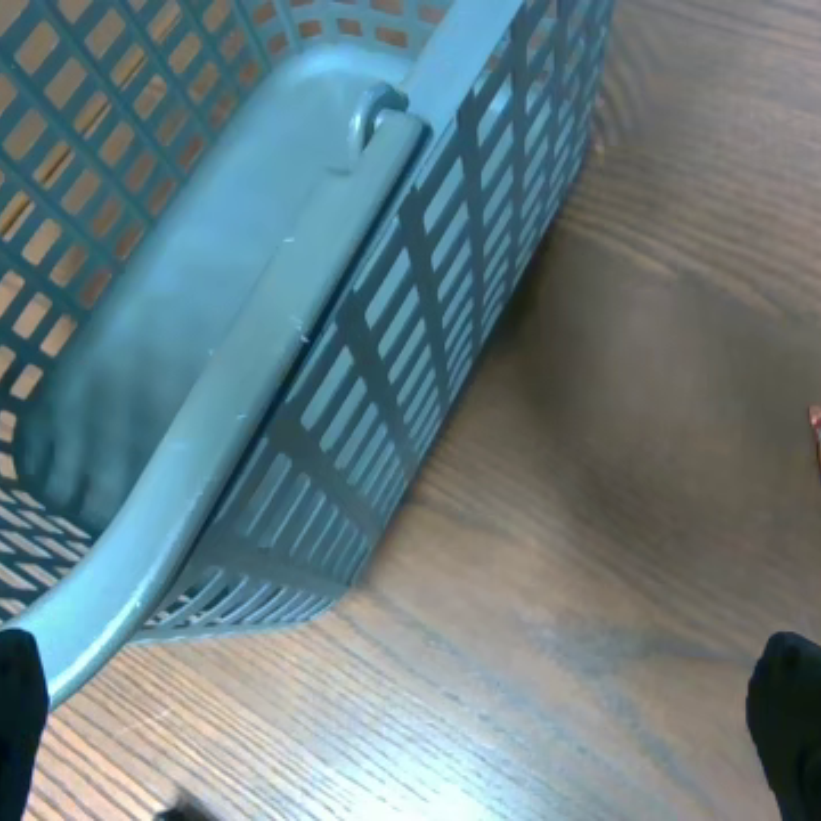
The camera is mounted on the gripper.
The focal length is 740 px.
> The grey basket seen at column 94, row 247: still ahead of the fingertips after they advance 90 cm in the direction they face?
No.
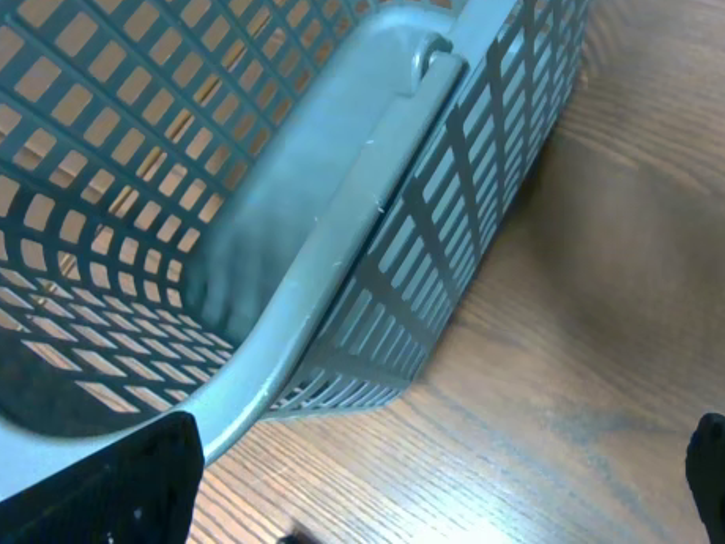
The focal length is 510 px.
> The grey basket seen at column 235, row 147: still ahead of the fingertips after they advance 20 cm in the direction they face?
Yes.
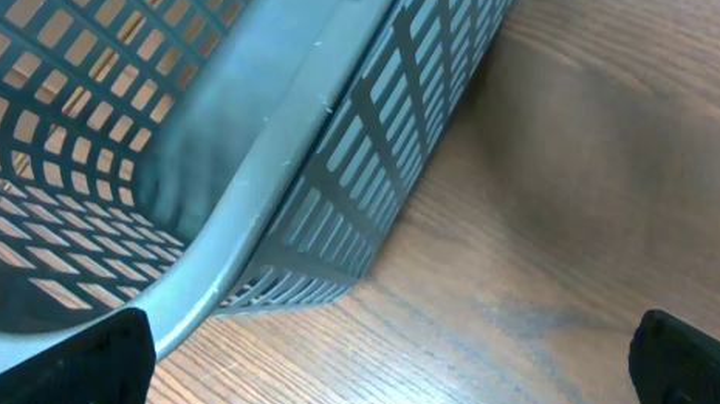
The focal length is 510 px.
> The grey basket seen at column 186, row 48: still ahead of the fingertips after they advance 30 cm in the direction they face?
Yes.
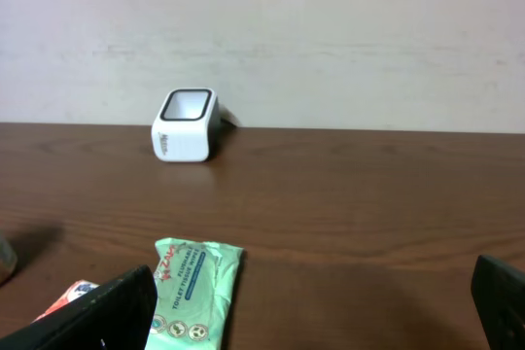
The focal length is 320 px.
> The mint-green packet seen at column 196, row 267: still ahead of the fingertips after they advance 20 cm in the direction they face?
No.
